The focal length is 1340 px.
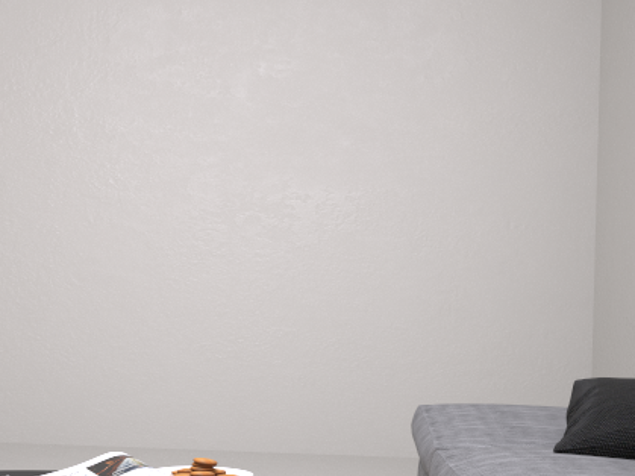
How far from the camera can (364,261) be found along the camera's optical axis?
6628 mm

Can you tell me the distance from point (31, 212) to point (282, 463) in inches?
69.3

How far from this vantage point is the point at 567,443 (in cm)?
268

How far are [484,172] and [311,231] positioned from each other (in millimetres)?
905

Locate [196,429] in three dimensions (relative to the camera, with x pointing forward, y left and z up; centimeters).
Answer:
(658, 59, -94)

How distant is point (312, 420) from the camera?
659 centimetres

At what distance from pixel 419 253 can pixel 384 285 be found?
0.76 feet

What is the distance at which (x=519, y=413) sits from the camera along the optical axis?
323cm

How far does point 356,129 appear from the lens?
21.8ft

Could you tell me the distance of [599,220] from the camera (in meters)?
6.58

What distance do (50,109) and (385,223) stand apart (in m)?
1.75

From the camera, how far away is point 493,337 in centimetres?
662

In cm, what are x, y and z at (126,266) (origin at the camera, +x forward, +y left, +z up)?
(661, 94, -14)

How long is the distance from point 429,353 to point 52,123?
7.17ft

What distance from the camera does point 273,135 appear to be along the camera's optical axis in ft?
21.8

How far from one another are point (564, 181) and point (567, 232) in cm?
26

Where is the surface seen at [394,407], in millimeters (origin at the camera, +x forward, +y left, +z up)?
(6597, -379, -828)

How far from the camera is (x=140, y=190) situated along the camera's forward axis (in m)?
6.63
